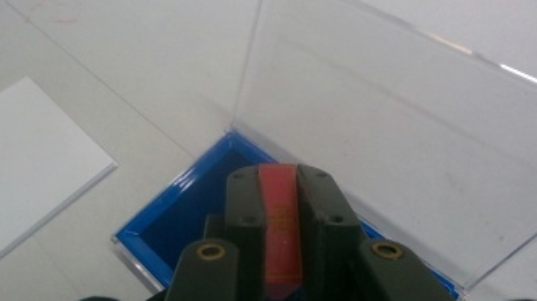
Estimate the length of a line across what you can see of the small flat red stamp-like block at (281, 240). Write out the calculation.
Physical span ~ 4.2 cm
Opposite edges: (277, 163), (284, 297)
Span in pixels = sqrt((284 - 277)**2 + (297 - 163)**2) = 134 px
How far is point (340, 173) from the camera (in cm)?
19.4
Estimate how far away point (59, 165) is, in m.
0.205
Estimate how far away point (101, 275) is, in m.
0.172
